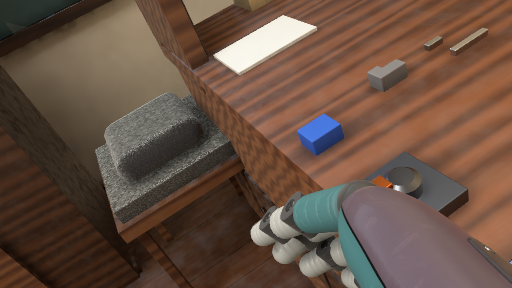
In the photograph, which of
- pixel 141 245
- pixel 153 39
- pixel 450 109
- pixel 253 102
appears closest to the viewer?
pixel 450 109

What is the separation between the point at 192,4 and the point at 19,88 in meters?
0.835

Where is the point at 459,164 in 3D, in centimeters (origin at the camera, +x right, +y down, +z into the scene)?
(26.1, 2.6, 51.8)

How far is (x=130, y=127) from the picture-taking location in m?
1.255

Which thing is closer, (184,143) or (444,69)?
(444,69)

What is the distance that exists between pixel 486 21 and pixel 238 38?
0.586m

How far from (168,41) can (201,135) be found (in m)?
0.281

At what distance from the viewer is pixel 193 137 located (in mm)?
1172

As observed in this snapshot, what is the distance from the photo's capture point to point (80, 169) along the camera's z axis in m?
1.742

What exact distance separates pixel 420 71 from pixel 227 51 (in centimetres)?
49.3

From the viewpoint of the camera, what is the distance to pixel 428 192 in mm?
475

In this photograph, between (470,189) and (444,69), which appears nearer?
(470,189)

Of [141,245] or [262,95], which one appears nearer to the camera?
[262,95]

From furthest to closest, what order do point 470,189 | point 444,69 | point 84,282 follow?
1. point 84,282
2. point 444,69
3. point 470,189

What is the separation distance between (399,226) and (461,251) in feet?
0.053

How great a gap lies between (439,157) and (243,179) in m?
0.805

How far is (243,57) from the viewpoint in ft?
3.152

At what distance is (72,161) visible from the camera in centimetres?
169.3

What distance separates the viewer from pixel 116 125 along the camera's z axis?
1.299 meters

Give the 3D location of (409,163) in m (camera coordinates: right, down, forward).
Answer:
(0.197, 0.025, 0.519)

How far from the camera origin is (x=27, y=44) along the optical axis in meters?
1.680

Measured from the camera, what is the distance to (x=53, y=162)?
142.6 centimetres

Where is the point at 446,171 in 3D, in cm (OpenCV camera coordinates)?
(24.4, 3.5, 51.7)
